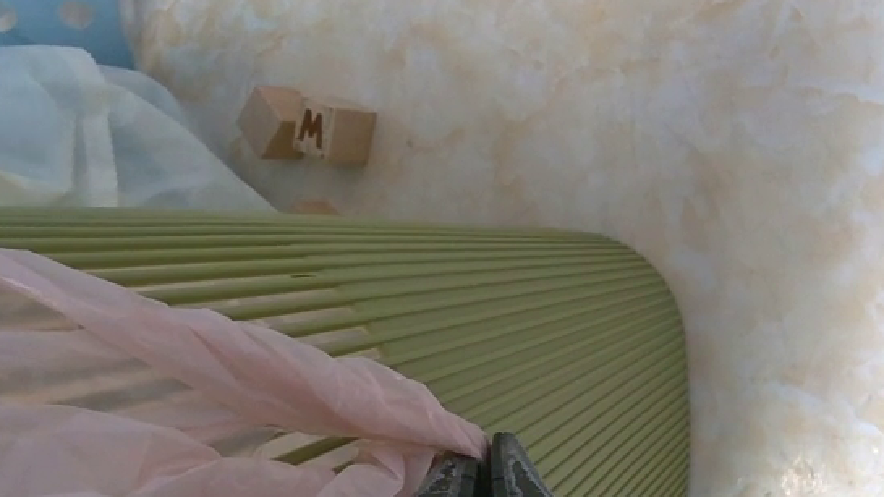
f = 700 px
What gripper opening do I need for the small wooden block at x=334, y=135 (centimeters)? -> 3.9 centimeters
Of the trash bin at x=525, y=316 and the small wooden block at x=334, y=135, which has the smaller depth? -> The trash bin
